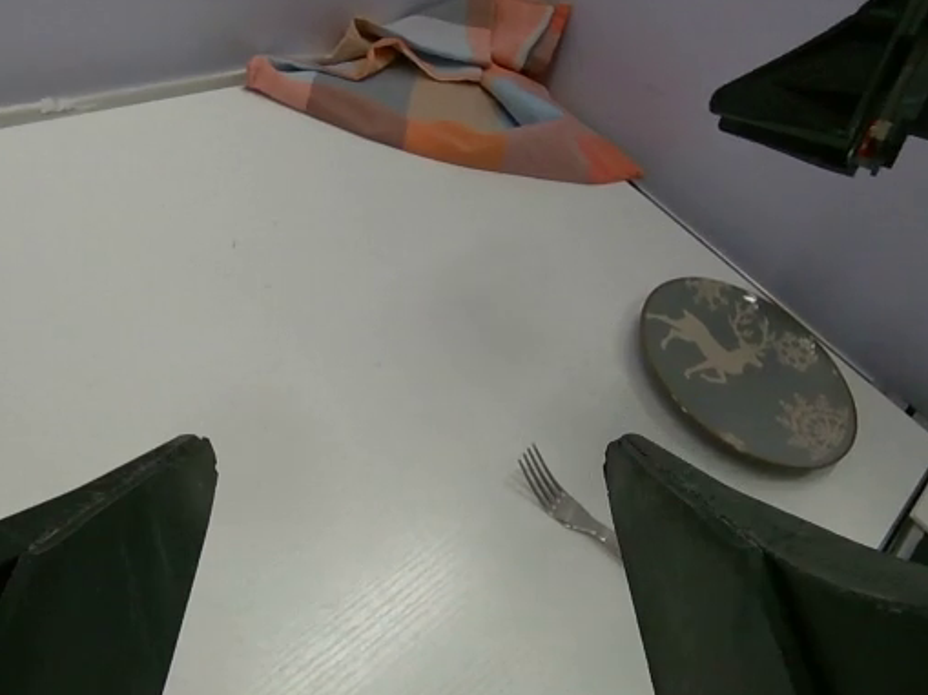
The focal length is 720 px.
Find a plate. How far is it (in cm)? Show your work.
Location: (733, 358)
Endpoints: (653, 294), (845, 454)
Span in the image = sqrt((845 - 653)**2 + (454 - 294)**2) = 250 px
Physical span ~ 20.8 cm
Distance from the camera = focal length * physical span / span in the image = 720 * 20.8 / 250 = 59.9 cm
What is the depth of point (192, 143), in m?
0.621
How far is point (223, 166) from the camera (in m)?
0.612
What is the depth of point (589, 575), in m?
0.466
